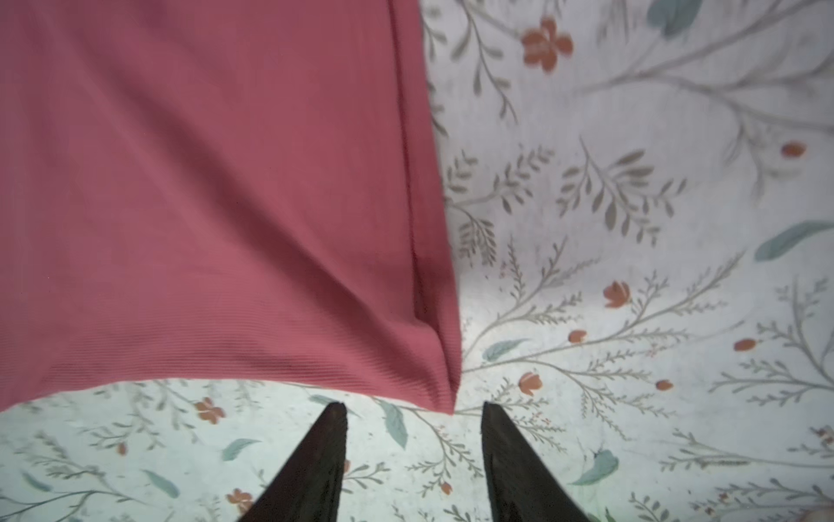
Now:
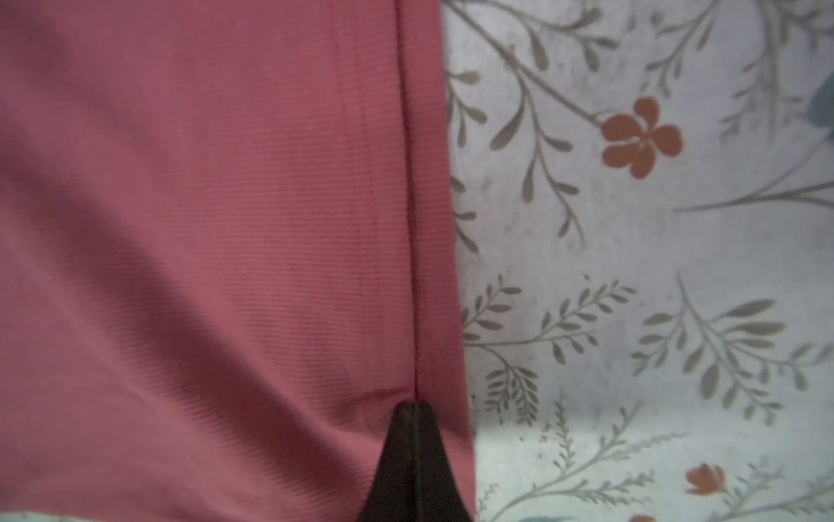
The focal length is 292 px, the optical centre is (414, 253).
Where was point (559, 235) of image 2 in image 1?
[500, 117]
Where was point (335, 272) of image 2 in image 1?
[350, 155]
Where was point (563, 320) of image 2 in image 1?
[508, 180]
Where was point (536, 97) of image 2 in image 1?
[477, 22]
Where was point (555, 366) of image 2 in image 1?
[505, 216]
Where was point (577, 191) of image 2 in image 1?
[509, 84]
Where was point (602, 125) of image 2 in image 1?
[521, 38]
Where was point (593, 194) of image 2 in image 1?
[519, 86]
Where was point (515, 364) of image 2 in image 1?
[478, 217]
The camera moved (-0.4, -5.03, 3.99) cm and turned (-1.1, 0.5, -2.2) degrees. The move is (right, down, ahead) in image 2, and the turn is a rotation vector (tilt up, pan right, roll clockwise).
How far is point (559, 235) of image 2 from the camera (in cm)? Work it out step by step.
Same point in image 1: (500, 117)
Lens distortion: small
With the camera's turn undone = (500, 117) rotated by (1.1, -0.5, 2.2) degrees = (503, 114)
Shift in y = 114 − 235 = -121 px
Pixels from centre = 114 − 253 = -139 px
Depth = (focal length × move down − pixels from centre × move ahead) / shift = (292 × (-5.03) − (-139) × 3.99) / (-121) = (-1468.76 − (-554.61)) / (-121) = -914.15 / (-121) = 7.6 cm
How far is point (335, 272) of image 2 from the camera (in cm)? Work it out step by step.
Same point in image 1: (350, 155)
Lens distortion: small
With the camera's turn undone = (350, 155) rotated by (1.1, -0.5, 2.2) degrees = (351, 146)
Shift in y = 146 − 272 = -126 px
Pixels from centre = 146 − 253 = -107 px
Depth = (focal length × move down − pixels from centre × move ahead) / shift = (292 × (-5.03) − (-107) × 3.99) / (-126) = (-1468.76 − (-426.93)) / (-126) = -1041.83 / (-126) = 8.3 cm
